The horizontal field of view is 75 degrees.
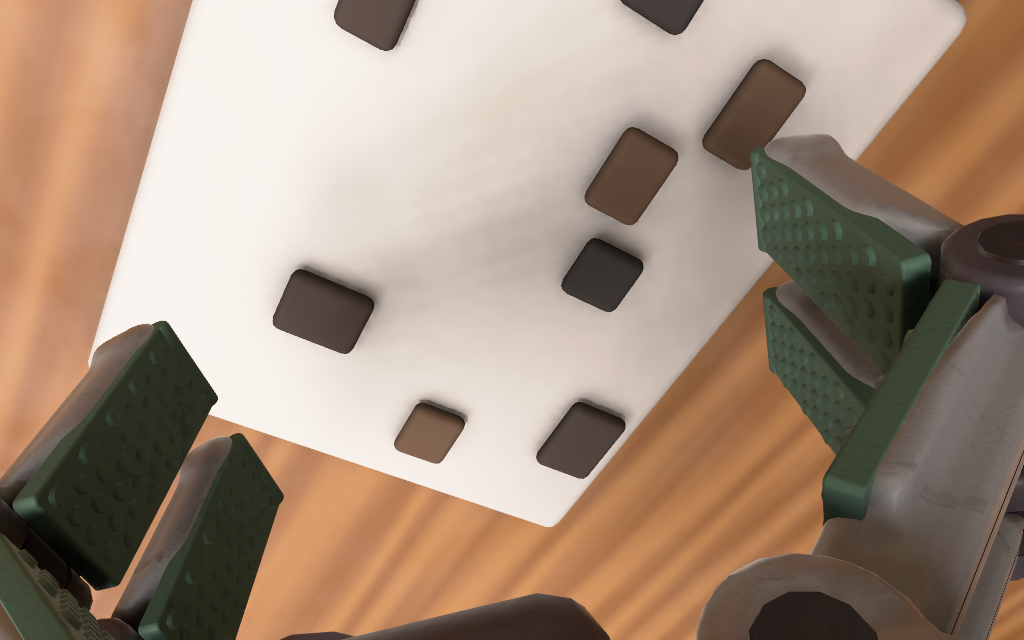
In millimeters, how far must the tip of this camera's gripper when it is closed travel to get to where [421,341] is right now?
83

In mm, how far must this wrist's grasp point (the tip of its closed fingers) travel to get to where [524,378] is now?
92

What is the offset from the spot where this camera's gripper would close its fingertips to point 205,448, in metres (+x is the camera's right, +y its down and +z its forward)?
(-0.059, 0.022, 0.004)

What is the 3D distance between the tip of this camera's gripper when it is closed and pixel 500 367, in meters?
0.088

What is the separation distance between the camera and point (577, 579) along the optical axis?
30.3 cm

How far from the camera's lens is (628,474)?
27.0cm

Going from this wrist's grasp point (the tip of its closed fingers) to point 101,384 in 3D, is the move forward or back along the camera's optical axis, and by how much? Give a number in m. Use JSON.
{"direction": "back", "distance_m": 0.025}

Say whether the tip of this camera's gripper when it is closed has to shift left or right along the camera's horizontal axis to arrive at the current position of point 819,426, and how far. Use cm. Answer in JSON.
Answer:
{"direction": "right", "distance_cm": 6.2}

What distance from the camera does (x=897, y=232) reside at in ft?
0.278

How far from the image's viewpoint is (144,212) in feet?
0.612

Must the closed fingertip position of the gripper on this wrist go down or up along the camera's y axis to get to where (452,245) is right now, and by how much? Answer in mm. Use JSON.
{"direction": "up", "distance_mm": 27}

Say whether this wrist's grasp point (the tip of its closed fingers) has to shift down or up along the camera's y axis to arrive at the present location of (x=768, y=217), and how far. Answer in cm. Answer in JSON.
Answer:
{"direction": "up", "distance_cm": 2.3}

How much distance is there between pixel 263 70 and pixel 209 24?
1.5 centimetres

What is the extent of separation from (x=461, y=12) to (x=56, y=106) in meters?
0.114

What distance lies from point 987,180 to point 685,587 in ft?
0.686

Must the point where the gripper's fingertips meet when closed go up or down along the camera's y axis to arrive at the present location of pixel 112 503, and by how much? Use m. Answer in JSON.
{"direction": "down", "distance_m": 0.023}

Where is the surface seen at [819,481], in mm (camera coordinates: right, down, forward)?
(130, 68, 281)

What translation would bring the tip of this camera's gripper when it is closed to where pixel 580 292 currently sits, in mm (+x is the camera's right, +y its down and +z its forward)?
(26, -13, 67)

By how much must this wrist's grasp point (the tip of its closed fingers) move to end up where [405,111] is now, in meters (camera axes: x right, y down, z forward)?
(-0.023, -0.060, 0.041)

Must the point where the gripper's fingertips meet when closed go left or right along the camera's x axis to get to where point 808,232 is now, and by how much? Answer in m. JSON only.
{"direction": "right", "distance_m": 0.051}
